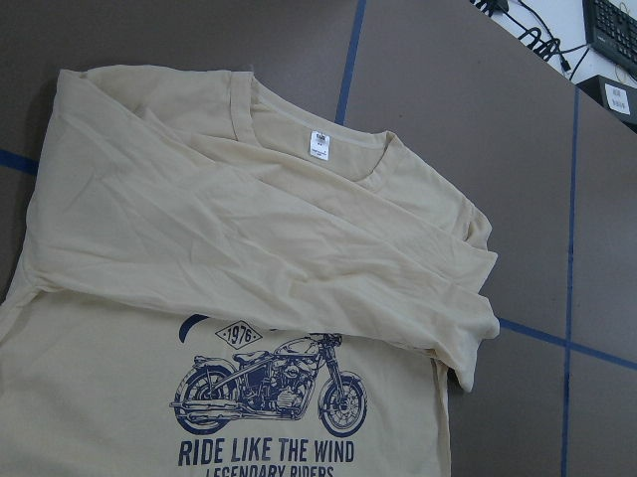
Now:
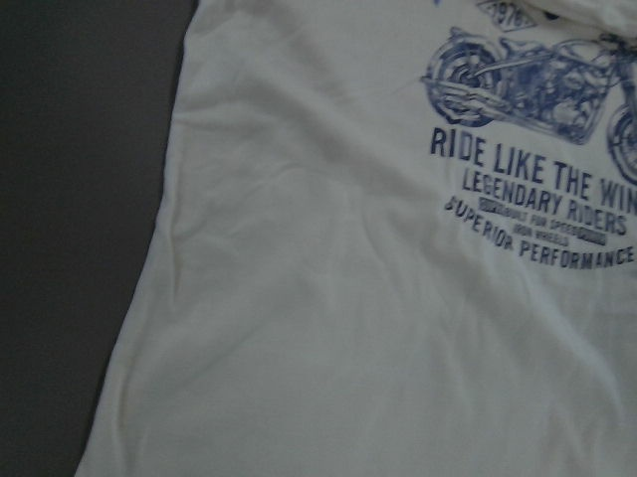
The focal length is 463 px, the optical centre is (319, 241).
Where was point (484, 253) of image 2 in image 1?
out of view
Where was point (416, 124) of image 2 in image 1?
[167, 442]
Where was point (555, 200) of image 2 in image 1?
[280, 470]
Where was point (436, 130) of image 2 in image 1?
[183, 443]
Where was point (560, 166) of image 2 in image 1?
[283, 441]
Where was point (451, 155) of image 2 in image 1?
[195, 462]
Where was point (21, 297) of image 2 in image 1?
out of view
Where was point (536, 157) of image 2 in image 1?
[265, 439]
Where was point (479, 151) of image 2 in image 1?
[219, 450]
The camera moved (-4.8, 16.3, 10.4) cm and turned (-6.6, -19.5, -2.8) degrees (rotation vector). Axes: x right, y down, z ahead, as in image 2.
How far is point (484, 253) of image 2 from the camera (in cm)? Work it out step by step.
In image 1: out of view, so can't triangulate
Estimated depth ≈ 25.9 cm
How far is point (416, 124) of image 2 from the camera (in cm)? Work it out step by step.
In image 1: (167, 442)
Lens distortion: small
Without the rotation = (167, 442) rotated by (6.6, 19.5, 2.8) degrees = (325, 369)
Disparity in y = 369 - 124 = 245 px
Pixels from centre = 369 - 241 = 128 px
Depth = (focal length × move down - pixels from centre × move ahead) / disparity = (463 × 16.3 - 128 × 10.4) / 245 = (7546.9 - 1331.2) / 245 = 6215.7 / 245 = 25.4 cm
